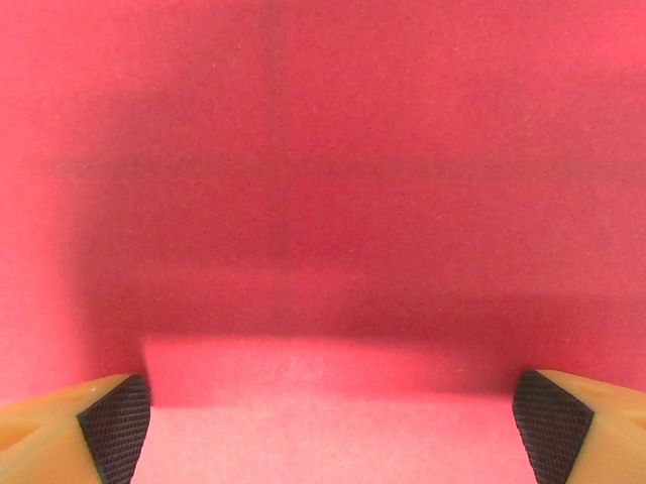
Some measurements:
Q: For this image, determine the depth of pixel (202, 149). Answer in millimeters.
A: 79
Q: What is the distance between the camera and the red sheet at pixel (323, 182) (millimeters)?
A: 80
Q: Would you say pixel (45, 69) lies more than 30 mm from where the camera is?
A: Yes.
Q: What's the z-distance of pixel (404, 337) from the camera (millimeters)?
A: 89
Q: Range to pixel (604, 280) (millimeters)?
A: 84
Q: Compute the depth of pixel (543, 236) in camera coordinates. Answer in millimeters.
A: 81
